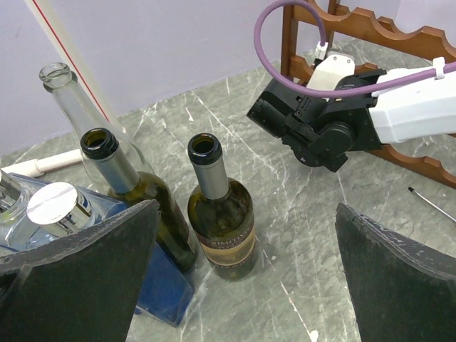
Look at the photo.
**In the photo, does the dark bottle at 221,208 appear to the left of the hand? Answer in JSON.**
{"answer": true}

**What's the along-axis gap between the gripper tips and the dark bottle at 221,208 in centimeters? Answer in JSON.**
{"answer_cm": 9.4}

